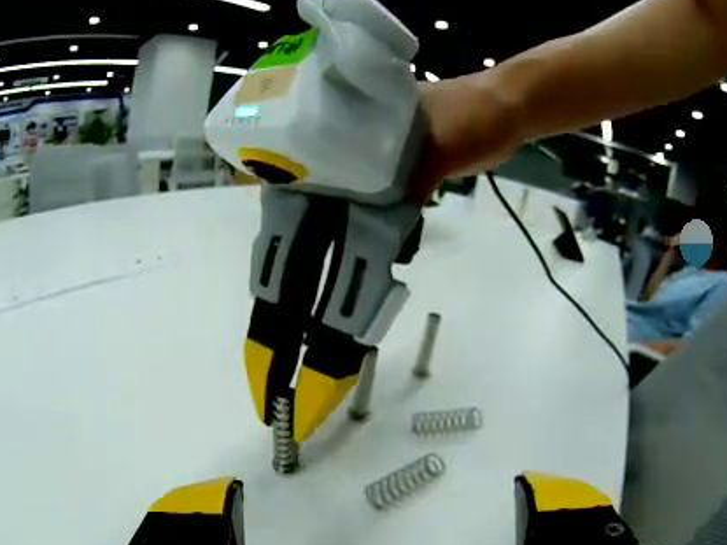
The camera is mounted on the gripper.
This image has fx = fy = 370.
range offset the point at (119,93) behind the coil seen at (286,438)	4344mm
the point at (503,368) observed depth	347mm
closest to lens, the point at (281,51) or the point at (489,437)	the point at (281,51)
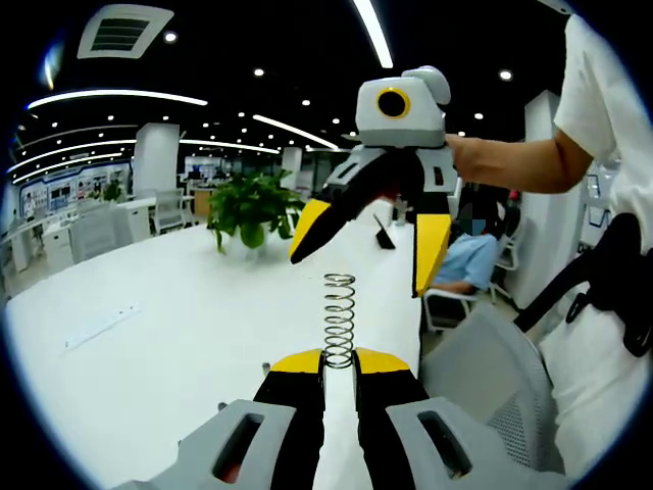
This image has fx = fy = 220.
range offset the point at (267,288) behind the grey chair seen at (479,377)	340mm
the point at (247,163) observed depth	5582mm
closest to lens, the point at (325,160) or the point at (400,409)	the point at (400,409)
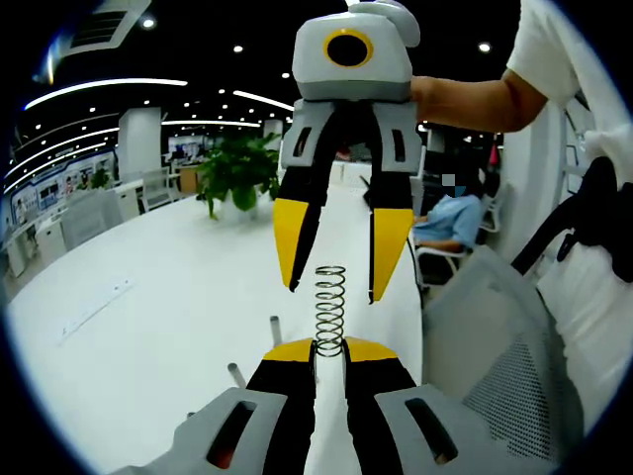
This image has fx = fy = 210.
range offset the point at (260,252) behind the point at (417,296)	126mm
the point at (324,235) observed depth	625mm
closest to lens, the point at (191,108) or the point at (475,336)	the point at (475,336)
